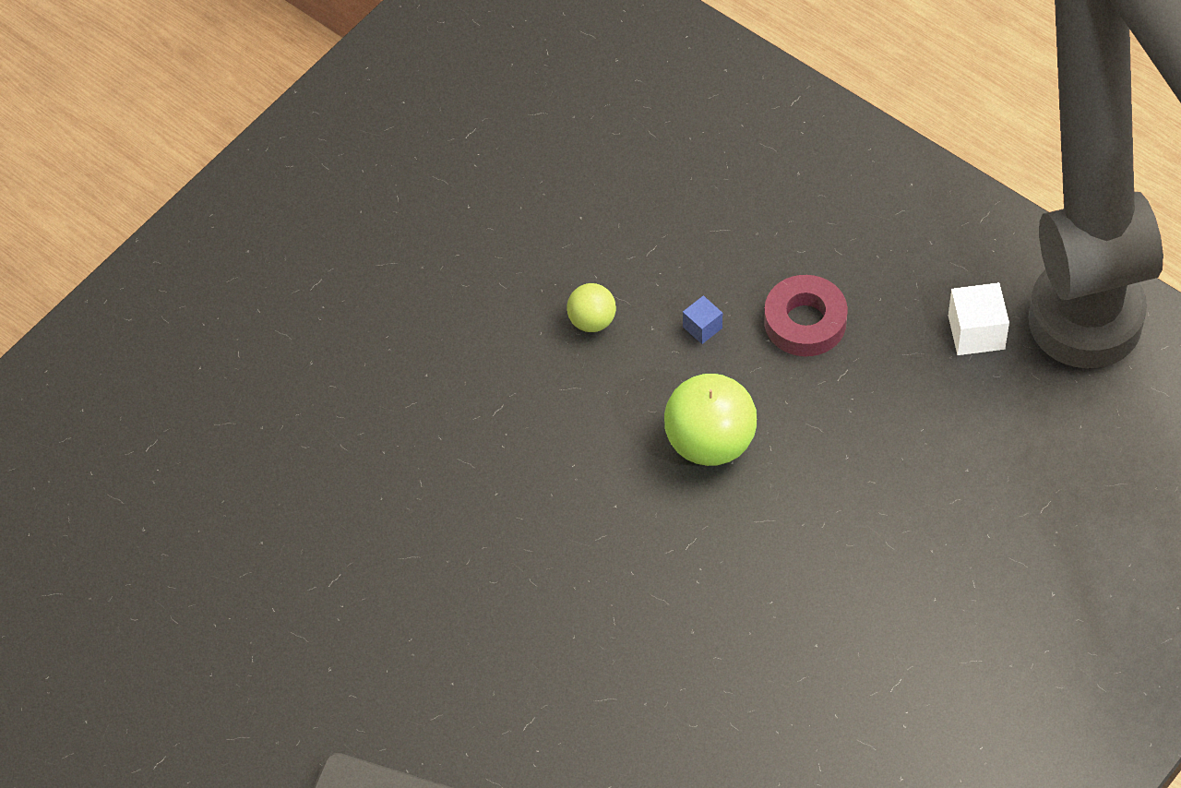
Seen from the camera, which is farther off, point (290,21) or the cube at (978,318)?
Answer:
point (290,21)
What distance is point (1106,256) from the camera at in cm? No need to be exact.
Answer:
229 centimeters
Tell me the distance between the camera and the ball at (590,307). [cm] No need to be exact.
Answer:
240 centimeters
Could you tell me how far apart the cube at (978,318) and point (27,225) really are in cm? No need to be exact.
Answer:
157 centimeters
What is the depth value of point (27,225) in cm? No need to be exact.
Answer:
358 centimeters
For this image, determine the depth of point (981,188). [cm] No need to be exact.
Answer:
249 centimeters
